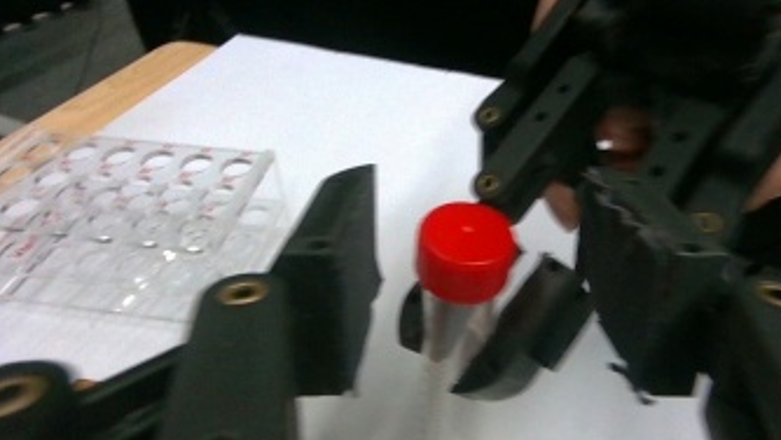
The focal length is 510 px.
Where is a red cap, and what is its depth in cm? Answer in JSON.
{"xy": [464, 260], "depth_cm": 10.0}
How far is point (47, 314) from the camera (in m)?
0.291
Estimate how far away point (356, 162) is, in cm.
40.5
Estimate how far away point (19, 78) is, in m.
1.677
